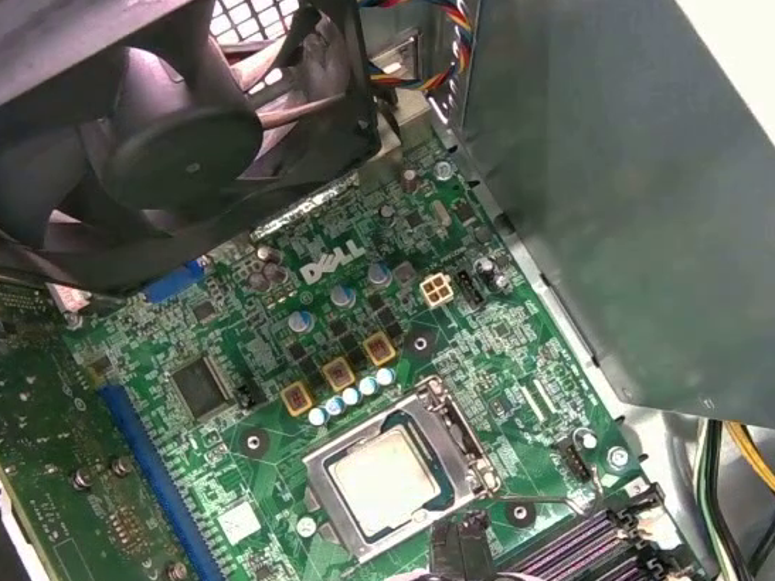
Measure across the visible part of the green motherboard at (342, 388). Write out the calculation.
True size: about 18.4 cm
Edge pixels: (10, 494), (553, 321)
Size in the image = sqrt((553 - 10)^2 + (494 - 321)^2) = 570 px
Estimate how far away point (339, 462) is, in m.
0.212
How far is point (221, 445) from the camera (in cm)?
21.8
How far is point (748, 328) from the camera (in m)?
0.116
